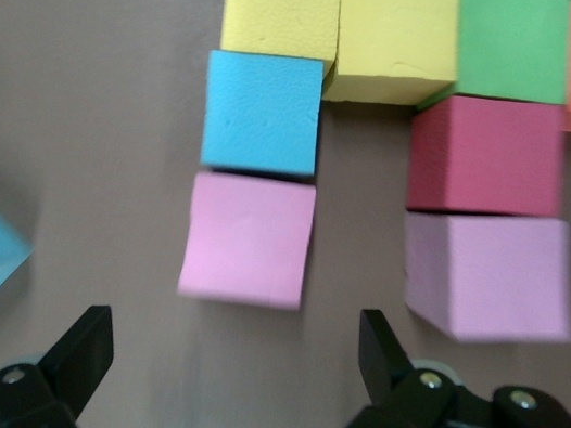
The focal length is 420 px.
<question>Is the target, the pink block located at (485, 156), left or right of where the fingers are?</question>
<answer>right</answer>
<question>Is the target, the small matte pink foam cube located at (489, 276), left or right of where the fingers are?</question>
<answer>right</answer>
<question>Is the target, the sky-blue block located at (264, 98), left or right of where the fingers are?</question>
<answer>right</answer>
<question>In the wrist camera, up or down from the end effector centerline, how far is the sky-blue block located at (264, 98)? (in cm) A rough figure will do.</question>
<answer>up 10</answer>
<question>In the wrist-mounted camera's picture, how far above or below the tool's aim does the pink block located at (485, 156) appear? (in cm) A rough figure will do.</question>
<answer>up 7</answer>
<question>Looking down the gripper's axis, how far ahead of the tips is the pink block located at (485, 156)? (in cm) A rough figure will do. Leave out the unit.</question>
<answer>6</answer>
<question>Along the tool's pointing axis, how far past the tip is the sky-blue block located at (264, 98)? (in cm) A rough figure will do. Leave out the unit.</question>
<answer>6</answer>
